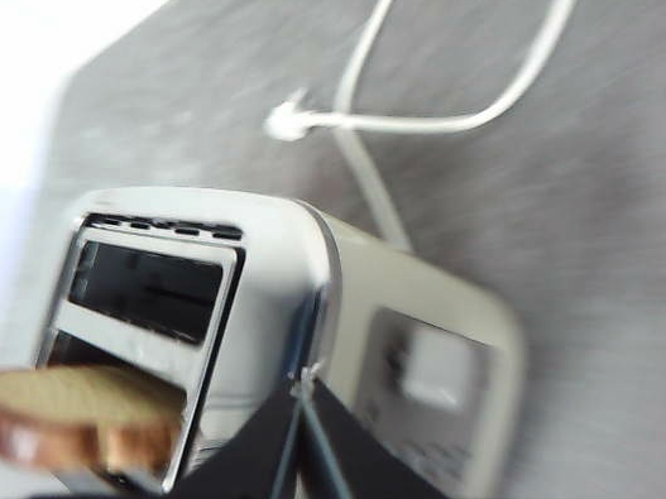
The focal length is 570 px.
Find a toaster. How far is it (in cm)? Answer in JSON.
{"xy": [233, 294], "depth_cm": 23.1}
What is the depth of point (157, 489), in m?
0.229
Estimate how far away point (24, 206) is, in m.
1.014
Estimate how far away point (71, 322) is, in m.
0.317
